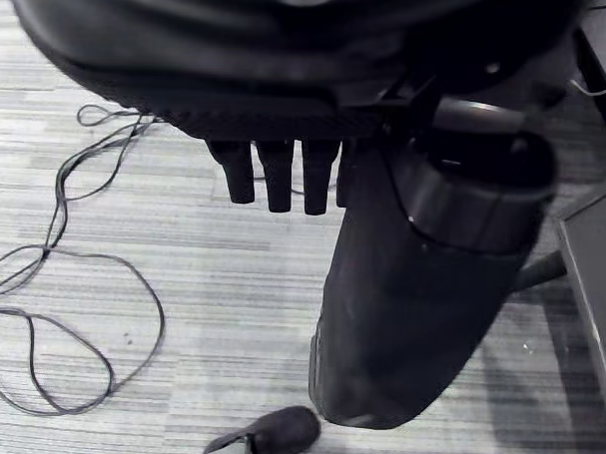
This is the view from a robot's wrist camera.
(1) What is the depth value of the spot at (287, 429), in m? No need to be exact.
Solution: 0.50 meters
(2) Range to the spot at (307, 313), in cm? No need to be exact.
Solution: 63 centimeters
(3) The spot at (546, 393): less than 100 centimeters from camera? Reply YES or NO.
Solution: YES
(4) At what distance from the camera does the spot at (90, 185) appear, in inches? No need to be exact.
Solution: 31 inches
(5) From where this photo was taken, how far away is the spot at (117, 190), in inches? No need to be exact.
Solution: 31 inches
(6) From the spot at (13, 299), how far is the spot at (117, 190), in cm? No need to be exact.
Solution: 30 centimeters
